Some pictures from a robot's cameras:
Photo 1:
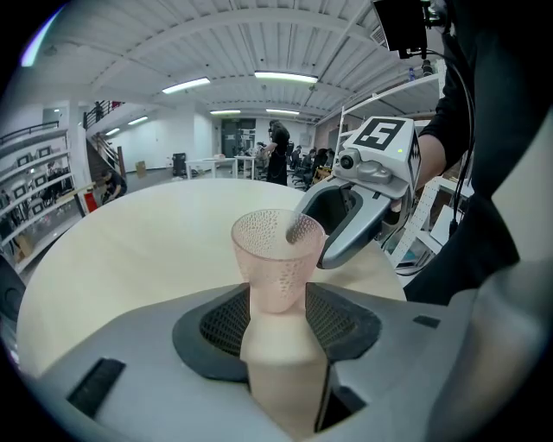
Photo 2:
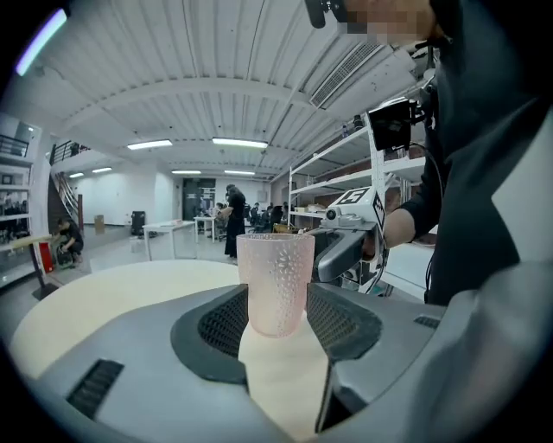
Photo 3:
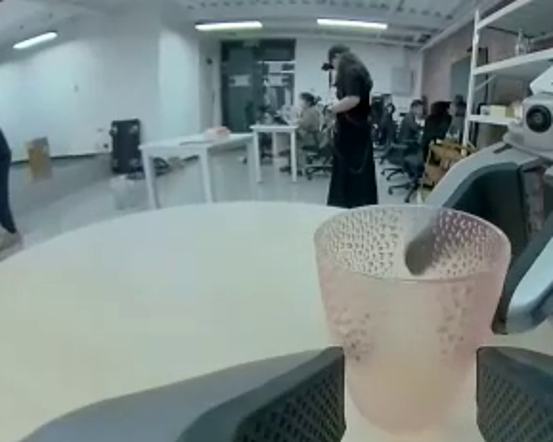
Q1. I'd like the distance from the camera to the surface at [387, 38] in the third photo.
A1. About 4.99 m

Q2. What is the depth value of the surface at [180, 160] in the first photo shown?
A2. About 4.58 m

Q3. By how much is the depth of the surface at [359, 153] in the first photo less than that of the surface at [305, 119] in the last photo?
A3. 4.25 m

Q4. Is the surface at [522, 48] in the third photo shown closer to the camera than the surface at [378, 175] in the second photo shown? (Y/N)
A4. N

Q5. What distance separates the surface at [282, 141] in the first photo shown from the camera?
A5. About 2.12 m

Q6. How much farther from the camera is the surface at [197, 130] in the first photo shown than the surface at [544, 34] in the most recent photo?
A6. 2.67 m

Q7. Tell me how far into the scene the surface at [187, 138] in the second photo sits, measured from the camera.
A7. About 2.86 m

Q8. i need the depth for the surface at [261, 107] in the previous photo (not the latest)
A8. About 2.00 m

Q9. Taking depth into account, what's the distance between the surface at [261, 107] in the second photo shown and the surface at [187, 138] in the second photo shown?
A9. About 2.38 m

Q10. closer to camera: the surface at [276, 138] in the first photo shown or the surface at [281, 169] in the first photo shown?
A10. The surface at [276, 138] in the first photo shown

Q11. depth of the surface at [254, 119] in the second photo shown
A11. About 2.38 m

